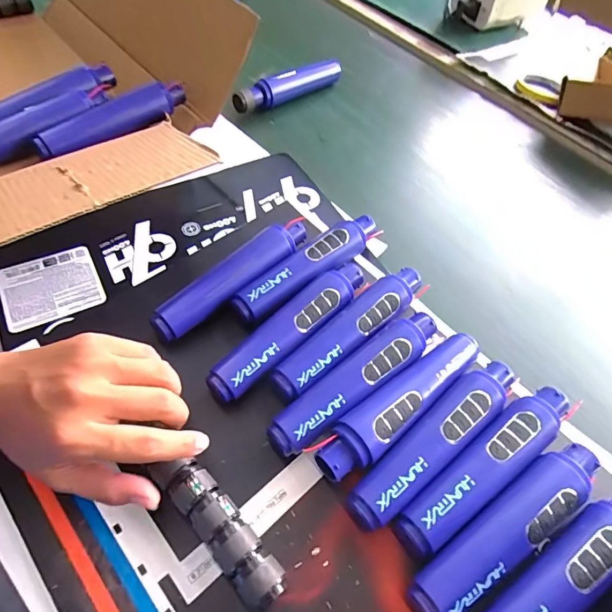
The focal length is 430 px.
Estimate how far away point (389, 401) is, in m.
0.331
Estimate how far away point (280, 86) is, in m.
0.634
